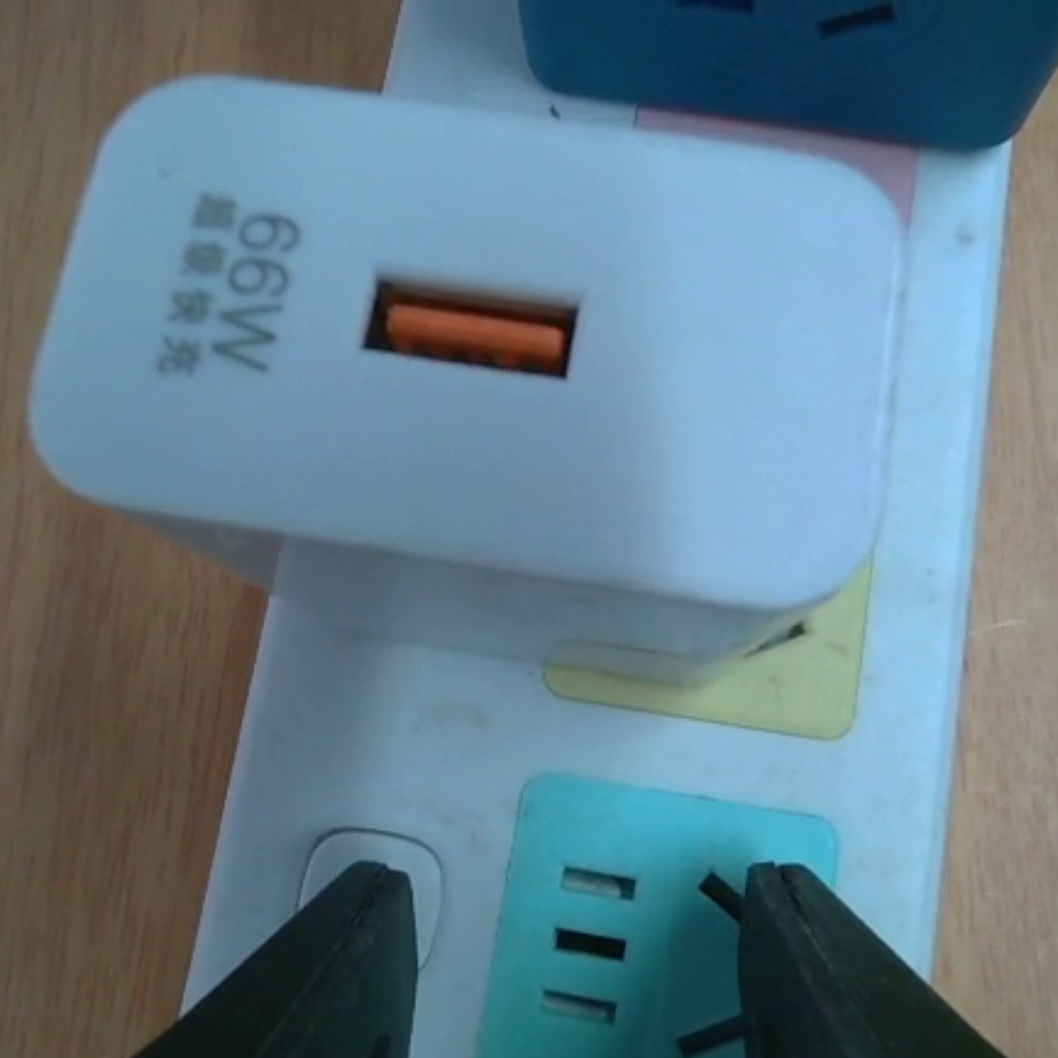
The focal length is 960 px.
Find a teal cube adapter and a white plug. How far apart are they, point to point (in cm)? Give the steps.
Teal cube adapter: at (949, 74), depth ≈ 9.9 cm
White plug: at (502, 384), depth ≈ 5.5 cm
Difference across the image ≈ 6.0 cm
Depth difference = 9.9 − 5.5 = 4.4 cm
Total distance = √(difference across the image² + depth difference²) = √(6.0² + 4.4²) = 7.4 cm
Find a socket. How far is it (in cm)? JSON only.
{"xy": [616, 963], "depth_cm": 9.9}
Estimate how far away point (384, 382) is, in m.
0.056
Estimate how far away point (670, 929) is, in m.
0.099
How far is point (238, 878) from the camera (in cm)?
10.2
